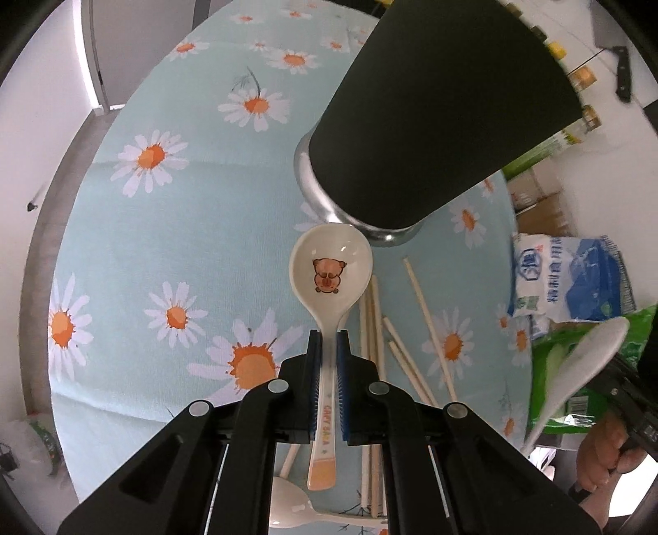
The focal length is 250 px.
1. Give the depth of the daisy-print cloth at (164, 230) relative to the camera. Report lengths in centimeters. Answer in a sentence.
Along the camera's viewing axis, the daisy-print cloth at (164, 230) is 12.9 centimeters out.
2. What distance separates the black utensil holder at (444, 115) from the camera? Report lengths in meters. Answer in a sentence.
The depth of the black utensil holder at (444, 115) is 0.080 meters.
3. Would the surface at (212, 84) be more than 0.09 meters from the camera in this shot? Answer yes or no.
yes
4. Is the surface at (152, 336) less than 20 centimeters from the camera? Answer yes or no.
yes
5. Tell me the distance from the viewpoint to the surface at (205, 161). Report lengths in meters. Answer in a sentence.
In camera coordinates, the surface at (205, 161) has a depth of 0.148 meters.
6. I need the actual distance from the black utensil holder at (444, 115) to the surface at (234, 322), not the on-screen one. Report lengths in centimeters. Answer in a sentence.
The 3D distance between the black utensil holder at (444, 115) and the surface at (234, 322) comes to 14.6 centimeters.
